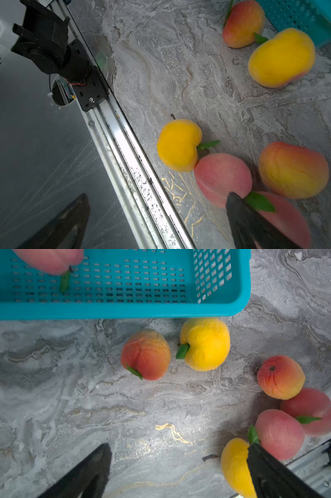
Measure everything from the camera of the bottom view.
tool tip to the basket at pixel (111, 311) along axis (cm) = 8.1
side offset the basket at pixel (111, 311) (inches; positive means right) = -2.5
